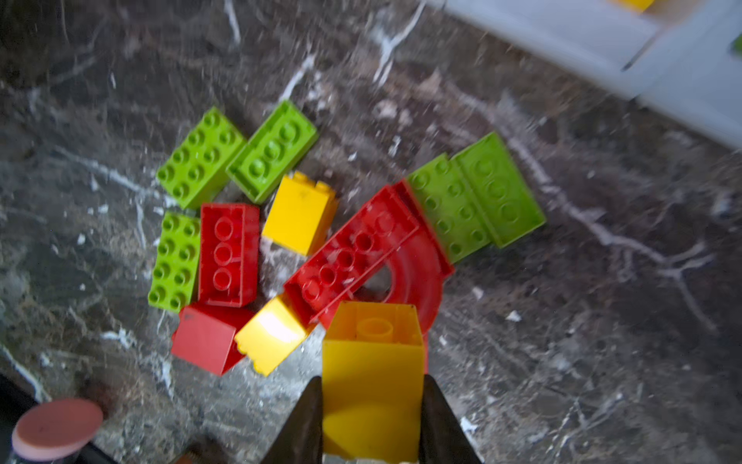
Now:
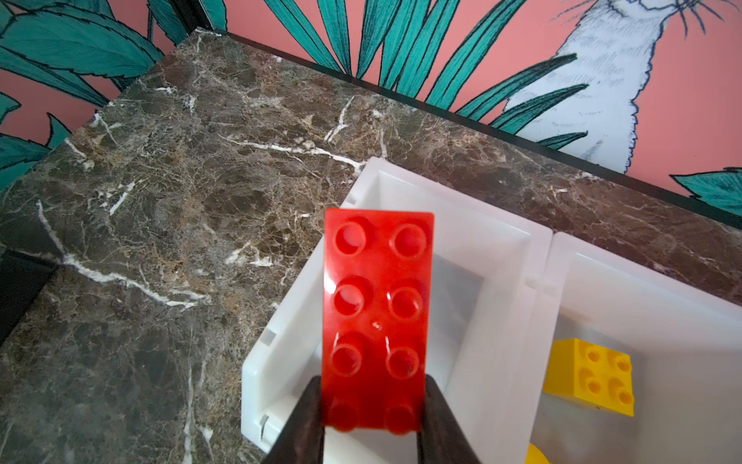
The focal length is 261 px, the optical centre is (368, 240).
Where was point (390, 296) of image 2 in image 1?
moved
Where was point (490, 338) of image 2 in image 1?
out of view
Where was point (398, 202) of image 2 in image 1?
out of view
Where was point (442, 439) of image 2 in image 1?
on the gripper
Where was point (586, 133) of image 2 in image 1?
out of view
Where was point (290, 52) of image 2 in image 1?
out of view
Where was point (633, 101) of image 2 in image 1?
out of view
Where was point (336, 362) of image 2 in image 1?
moved
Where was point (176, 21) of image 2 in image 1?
out of view
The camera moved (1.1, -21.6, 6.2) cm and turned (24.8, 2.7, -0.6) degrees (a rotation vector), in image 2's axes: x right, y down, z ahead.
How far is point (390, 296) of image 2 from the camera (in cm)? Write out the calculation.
Match in image 1: it moved, so can't triangulate
Depth by eye ~ 7.5 cm
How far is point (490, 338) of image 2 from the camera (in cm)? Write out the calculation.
Match in image 1: out of view, so can't triangulate
Depth by eye ~ 14.3 cm
